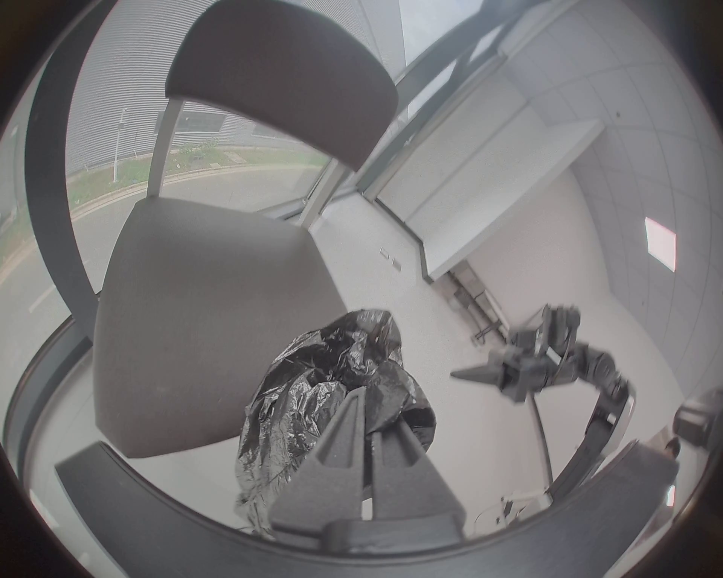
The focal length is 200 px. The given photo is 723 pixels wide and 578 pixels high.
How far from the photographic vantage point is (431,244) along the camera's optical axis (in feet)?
8.71

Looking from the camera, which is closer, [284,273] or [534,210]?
[284,273]

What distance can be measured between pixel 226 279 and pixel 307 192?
4.302ft

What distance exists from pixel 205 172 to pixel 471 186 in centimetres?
302.2

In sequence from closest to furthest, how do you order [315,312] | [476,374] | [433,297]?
[476,374]
[315,312]
[433,297]

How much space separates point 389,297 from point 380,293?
0.300ft

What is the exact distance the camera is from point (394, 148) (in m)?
2.22

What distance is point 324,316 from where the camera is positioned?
0.32 metres

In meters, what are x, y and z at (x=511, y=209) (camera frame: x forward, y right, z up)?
(1.538, 1.476, 0.800)

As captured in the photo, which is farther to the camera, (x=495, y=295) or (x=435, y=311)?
(x=495, y=295)

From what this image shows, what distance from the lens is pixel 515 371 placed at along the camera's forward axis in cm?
21.1

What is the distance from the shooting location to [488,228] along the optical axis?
1724 mm

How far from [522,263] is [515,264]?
0.13 metres

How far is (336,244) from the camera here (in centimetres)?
139.2

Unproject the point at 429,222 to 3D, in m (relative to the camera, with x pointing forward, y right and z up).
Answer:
(2.881, 1.061, 1.058)

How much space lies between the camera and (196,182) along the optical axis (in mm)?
444

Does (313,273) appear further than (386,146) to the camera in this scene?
No

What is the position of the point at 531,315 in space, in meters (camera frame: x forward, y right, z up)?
(2.965, 3.227, -0.482)

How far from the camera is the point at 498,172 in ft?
6.80

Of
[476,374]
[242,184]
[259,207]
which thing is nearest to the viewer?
[476,374]

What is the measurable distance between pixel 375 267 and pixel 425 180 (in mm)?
1919

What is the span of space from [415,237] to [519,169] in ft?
5.89

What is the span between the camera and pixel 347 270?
127.7 centimetres
